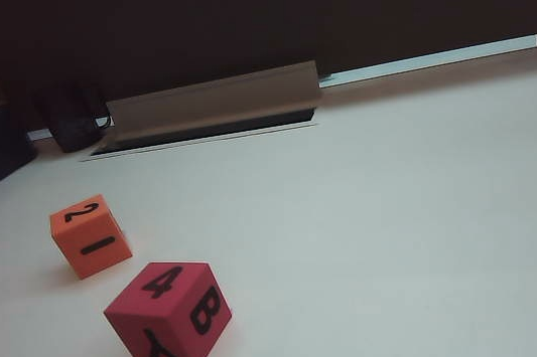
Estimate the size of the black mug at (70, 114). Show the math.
Physical size ≈ 9.9 cm
Edges: (48, 126), (102, 99)
Apparent size = √((102 − 48)² + (126 − 99)²) = 60 px
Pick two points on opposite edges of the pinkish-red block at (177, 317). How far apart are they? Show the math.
Physical size ≈ 7.0 cm
Edges: (135, 277), (210, 349)
Apparent size = √((210 − 135)² + (349 − 277)²) = 104 px
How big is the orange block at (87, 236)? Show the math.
Physical size ≈ 6.8 cm
Edges: (73, 205), (103, 268)
Apparent size = √((103 − 73)² + (268 − 205)²) = 70 px
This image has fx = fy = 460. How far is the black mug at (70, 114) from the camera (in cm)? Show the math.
Depth = focal length × physical size ÷ apparent size = 460 × 9.9 ÷ 60 = 75.9 cm
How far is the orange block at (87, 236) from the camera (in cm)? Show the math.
Depth = focal length × physical size ÷ apparent size = 460 × 6.8 ÷ 70 = 44.7 cm
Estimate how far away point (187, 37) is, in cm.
71.1
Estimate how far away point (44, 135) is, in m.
0.884
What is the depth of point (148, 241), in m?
0.458
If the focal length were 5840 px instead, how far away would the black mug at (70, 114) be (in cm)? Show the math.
Depth = focal length × physical size ÷ apparent size = 5840 × 9.9 ÷ 60 = 963.6 cm
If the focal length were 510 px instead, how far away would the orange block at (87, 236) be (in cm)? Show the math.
Depth = focal length × physical size ÷ apparent size = 510 × 6.8 ÷ 70 = 49.5 cm
